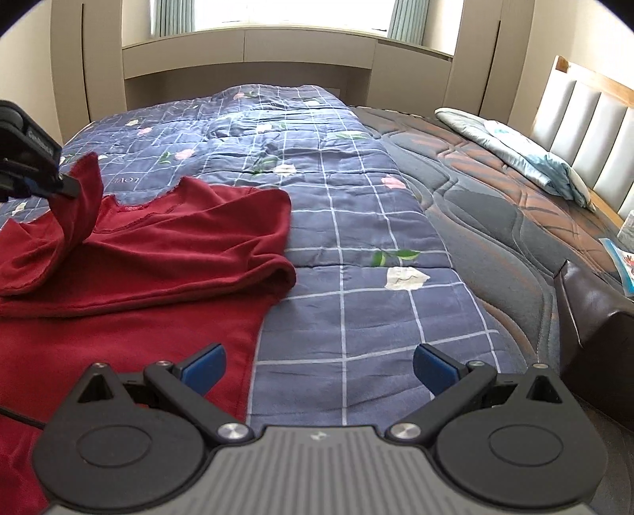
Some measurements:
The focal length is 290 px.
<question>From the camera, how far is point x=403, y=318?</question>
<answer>10.2 in</answer>
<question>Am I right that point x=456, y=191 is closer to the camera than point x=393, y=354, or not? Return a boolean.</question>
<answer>False</answer>
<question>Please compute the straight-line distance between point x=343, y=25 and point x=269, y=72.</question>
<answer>25.4 in</answer>
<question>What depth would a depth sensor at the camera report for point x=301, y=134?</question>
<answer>22.7 in</answer>
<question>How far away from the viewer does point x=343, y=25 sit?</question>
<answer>58.8 in</answer>
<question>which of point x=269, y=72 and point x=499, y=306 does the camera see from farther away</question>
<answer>Point x=269, y=72</answer>
